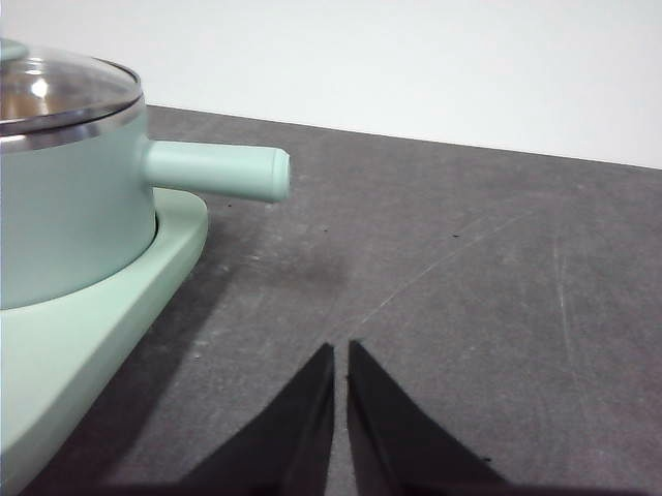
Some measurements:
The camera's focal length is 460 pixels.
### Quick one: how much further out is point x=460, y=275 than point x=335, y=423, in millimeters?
140 mm

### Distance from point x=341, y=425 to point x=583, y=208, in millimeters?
433 mm

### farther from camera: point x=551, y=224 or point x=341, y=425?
point x=551, y=224

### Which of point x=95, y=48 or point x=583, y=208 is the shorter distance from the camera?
point x=583, y=208

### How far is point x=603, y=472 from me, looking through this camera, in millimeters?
251 mm

